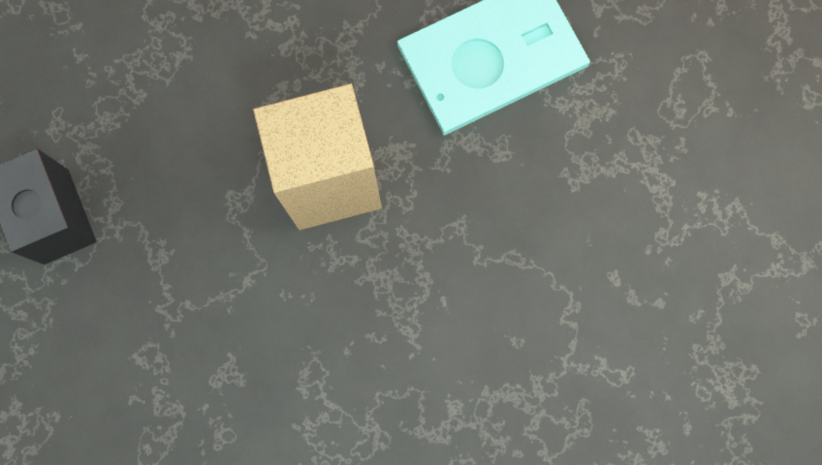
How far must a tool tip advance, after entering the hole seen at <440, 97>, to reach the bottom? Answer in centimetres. 0.4 centimetres
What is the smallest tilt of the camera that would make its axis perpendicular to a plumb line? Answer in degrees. 80 degrees
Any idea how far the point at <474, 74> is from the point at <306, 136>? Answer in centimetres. 20.2 centimetres
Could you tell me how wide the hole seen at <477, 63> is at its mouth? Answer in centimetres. 4.3 centimetres
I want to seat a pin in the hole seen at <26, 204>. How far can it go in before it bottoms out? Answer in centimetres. 0.4 centimetres
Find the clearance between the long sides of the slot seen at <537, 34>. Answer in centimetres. 1.1 centimetres
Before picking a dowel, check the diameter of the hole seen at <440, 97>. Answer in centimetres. 0.7 centimetres
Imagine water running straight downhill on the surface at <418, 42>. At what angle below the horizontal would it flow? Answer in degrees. 0 degrees
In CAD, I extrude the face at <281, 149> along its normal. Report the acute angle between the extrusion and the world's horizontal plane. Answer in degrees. 90 degrees
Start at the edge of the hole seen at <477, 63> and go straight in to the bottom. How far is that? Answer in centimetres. 0.6 centimetres
